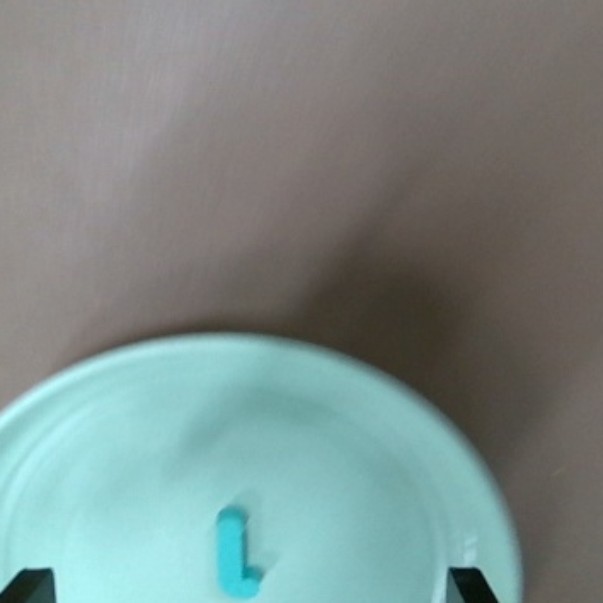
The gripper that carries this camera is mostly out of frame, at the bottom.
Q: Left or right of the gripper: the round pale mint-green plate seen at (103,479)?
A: Easy: left.
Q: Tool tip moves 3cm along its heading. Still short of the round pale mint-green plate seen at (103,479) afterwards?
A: yes
